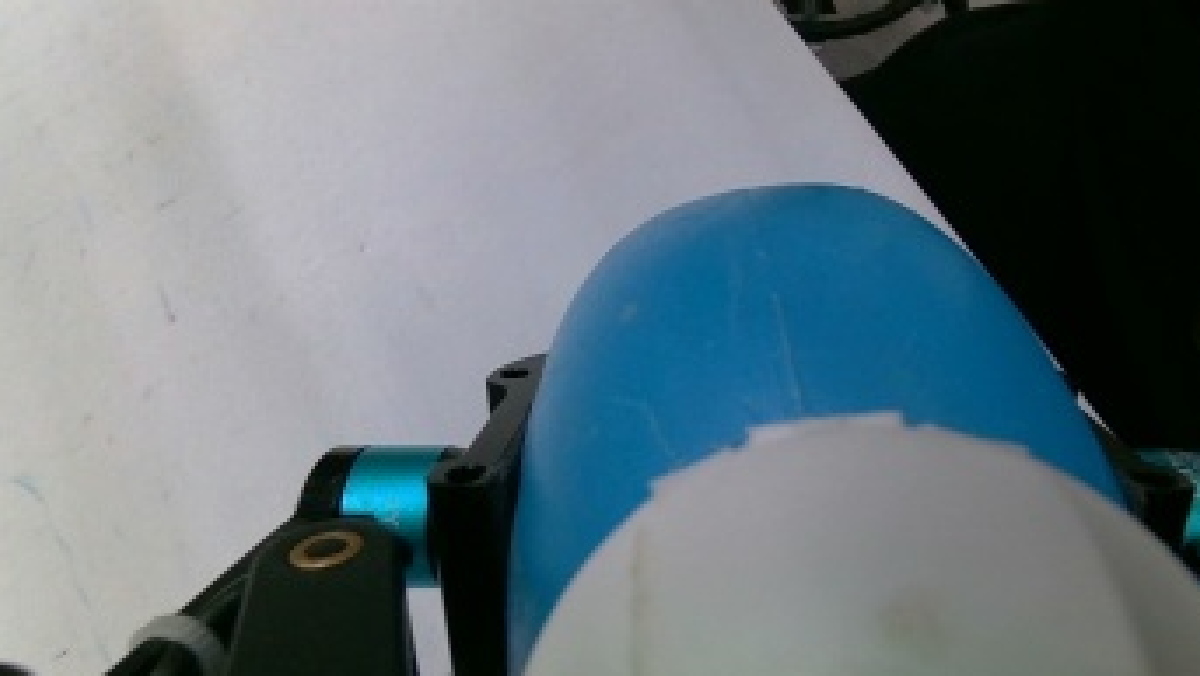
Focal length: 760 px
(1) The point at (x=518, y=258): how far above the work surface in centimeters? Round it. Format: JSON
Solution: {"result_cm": 0}
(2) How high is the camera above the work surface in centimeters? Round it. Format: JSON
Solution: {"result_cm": 24}
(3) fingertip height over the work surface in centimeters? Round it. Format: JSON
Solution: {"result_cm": 13}
